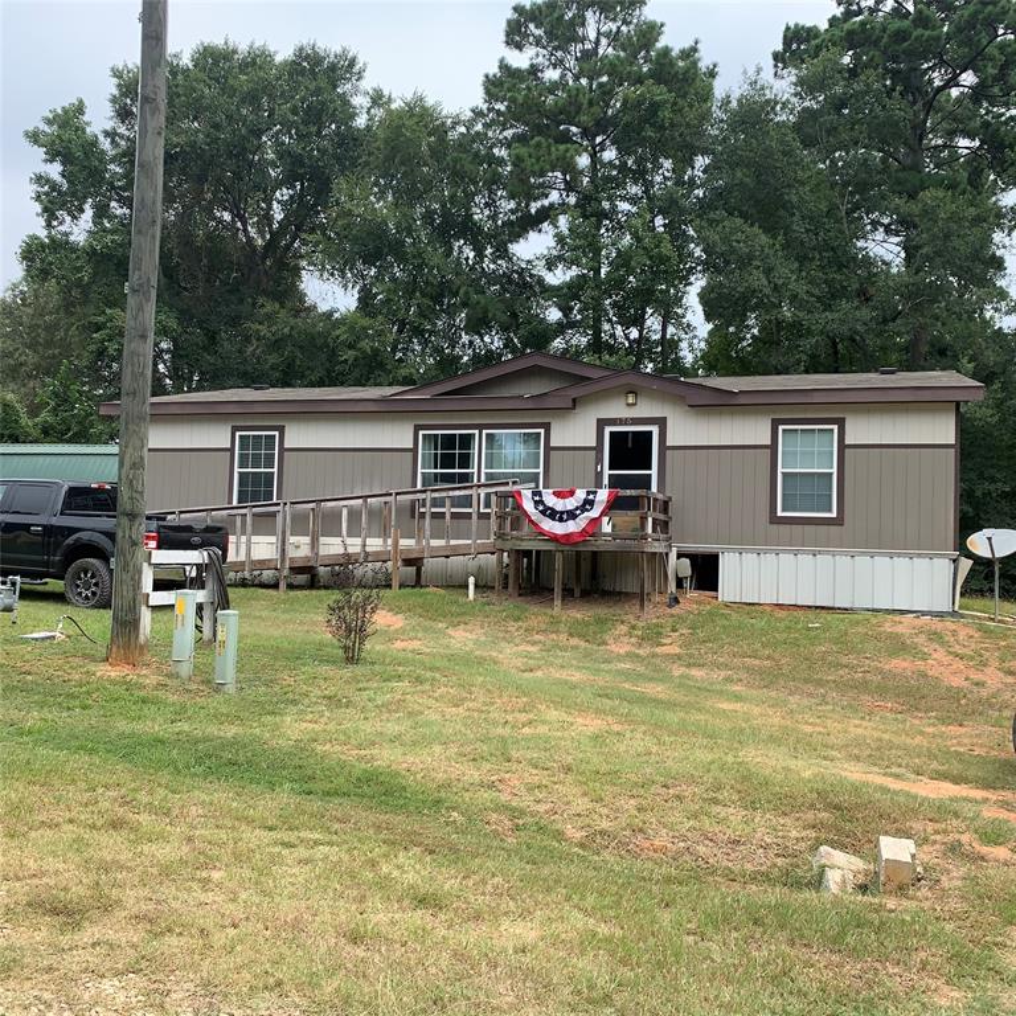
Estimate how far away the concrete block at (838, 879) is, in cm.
479.7
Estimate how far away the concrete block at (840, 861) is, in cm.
505.1
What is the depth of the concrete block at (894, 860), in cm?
488.3
